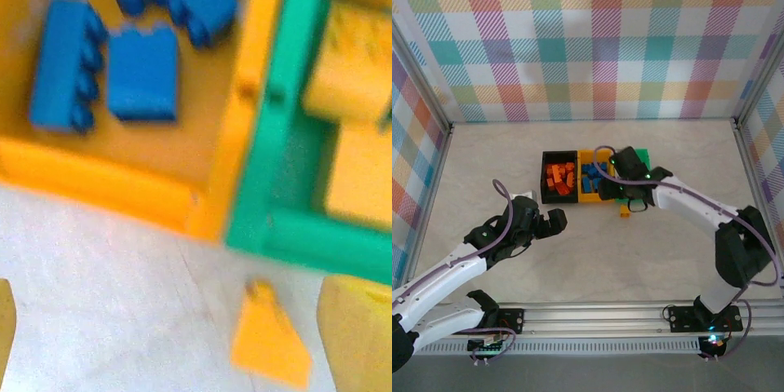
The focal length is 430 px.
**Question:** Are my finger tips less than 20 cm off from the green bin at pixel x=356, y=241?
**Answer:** yes

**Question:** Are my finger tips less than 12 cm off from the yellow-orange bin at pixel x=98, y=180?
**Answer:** yes

